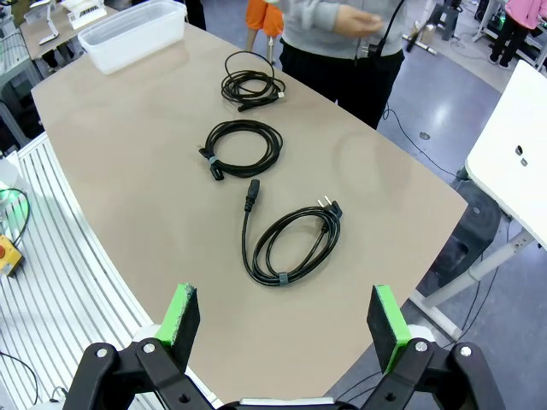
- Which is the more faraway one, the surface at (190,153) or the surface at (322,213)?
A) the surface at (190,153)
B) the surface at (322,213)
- A
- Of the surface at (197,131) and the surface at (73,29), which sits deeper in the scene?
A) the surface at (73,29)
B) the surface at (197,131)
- A
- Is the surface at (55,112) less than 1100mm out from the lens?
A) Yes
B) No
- A
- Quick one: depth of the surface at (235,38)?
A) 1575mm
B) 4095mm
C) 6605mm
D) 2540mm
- D
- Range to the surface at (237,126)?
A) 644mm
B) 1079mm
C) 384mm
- A
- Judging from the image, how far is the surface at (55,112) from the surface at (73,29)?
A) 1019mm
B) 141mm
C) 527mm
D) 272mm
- A
